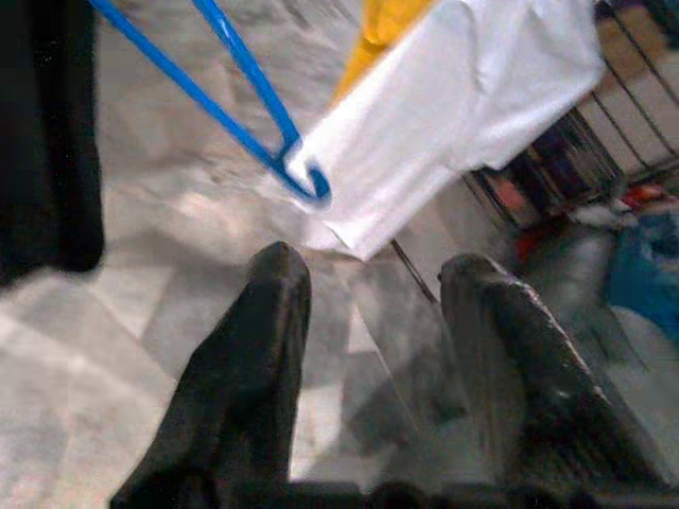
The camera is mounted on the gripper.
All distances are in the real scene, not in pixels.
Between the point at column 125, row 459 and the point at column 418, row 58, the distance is 30.2 in.
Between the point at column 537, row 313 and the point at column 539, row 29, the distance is 25.3 in.
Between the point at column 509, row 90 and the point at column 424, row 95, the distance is 5.2 in.
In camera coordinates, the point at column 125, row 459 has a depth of 27.5 in.
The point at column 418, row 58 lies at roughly 23.5 in from the camera.
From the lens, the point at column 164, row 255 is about 34.9 in away.
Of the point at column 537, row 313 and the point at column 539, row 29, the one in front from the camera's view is the point at column 537, row 313.
